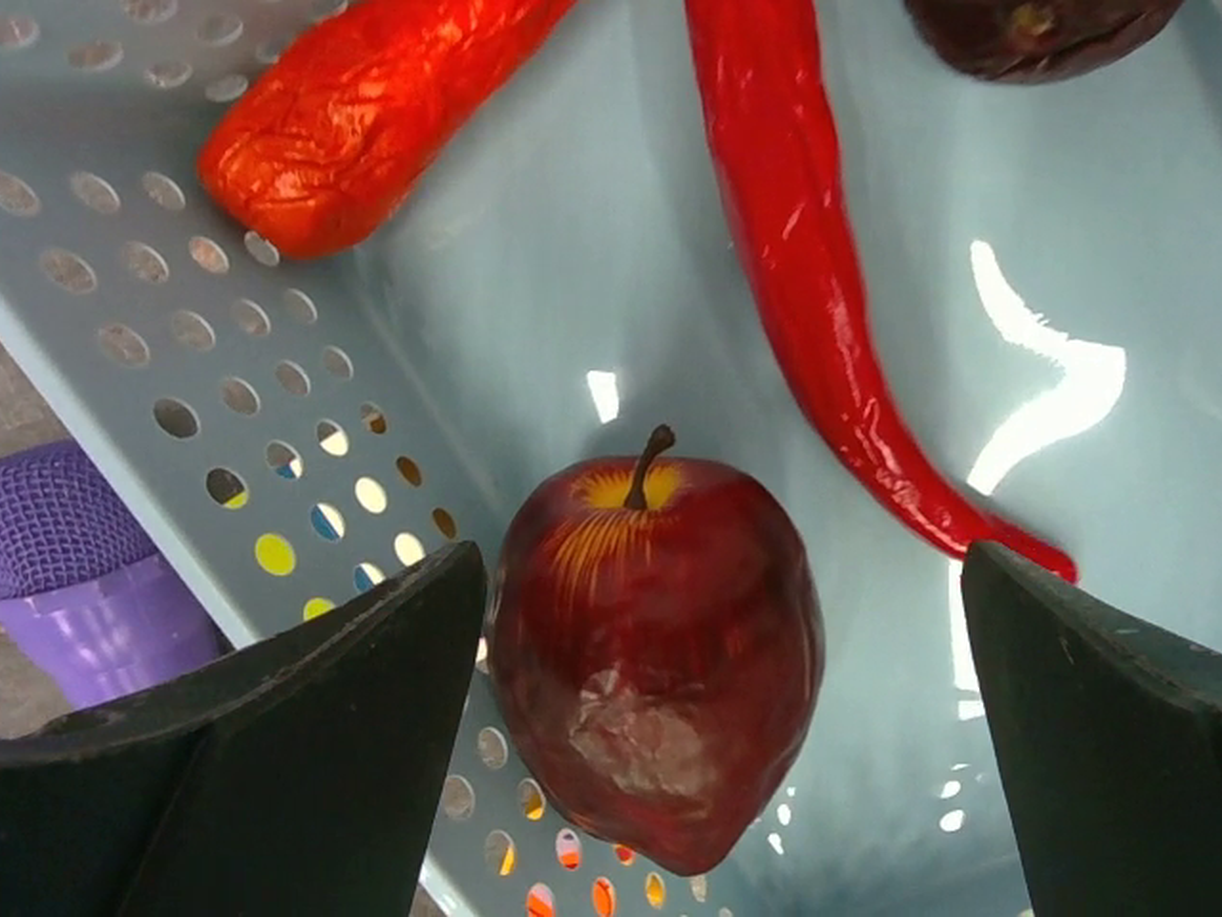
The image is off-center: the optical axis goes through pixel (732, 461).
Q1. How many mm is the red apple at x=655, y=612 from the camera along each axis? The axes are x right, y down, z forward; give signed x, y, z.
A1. [-14, 27, 148]

